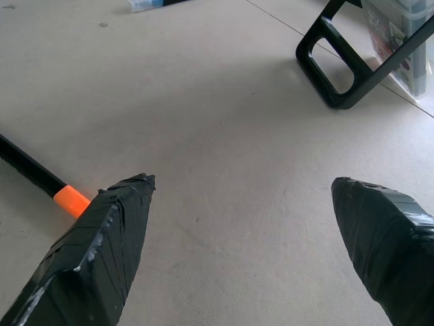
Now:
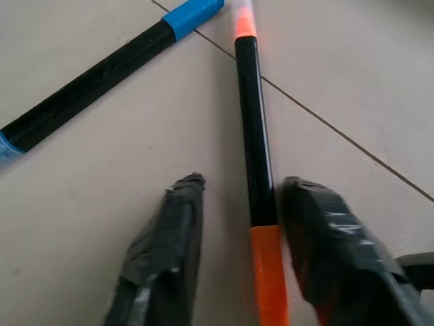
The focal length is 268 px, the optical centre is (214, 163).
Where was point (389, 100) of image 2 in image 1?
[296, 18]
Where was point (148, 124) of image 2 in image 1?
[203, 9]
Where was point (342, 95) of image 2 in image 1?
[278, 14]
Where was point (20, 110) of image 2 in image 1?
out of view
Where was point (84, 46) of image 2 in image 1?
out of view
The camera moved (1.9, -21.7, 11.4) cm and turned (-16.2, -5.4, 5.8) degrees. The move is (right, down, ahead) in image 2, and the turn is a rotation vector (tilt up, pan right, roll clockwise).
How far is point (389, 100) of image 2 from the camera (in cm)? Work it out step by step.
Same point in image 1: (296, 18)
Lens distortion: small
With the camera's turn undone = (296, 18) rotated by (16.2, 5.4, -5.8) degrees = (325, -123)
Shift in y = -123 - 100 = -223 px
Pixels from centre = -123 - 163 = -286 px
Depth = (focal length * move down - pixels from centre * move ahead) / shift = (268 * (-21.7) - (-286) * 11.4) / (-223) = (-5815.6 - (-3260.4)) / (-223) = -2555.2 / (-223) = 11.5 cm
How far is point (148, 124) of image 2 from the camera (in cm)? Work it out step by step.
Same point in image 1: (203, 9)
Lens distortion: small
With the camera's turn undone = (203, 9) rotated by (16.2, 5.4, -5.8) degrees = (205, -113)
Shift in y = -113 - 124 = -237 px
Pixels from centre = -113 - 163 = -276 px
Depth = (focal length * move down - pixels from centre * move ahead) / shift = (268 * (-21.7) - (-276) * 11.4) / (-237) = (-5815.6 - (-3146.4)) / (-237) = -2669.2 / (-237) = 11.3 cm
